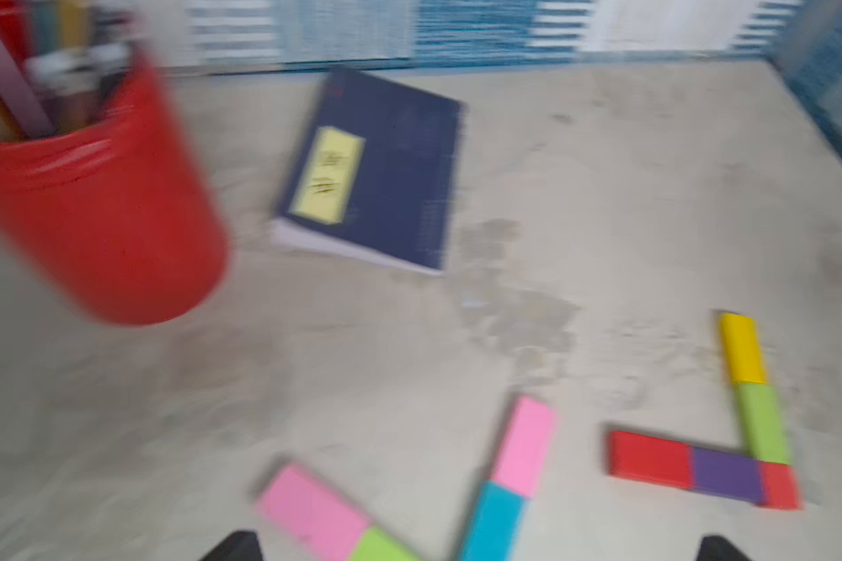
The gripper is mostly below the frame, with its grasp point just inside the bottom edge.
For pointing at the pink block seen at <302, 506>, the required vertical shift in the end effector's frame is down.
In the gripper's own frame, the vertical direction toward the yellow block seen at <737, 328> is down.
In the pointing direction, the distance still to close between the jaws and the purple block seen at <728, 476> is 18 centimeters.
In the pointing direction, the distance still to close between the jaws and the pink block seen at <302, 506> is 12 centimeters.
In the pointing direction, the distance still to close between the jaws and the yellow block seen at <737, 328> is 29 centimeters.
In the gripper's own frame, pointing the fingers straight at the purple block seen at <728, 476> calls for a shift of 18 centimeters right and 17 centimeters down.
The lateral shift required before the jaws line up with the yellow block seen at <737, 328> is 23 centimeters right.
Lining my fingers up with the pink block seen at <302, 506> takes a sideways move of 11 centimeters left.
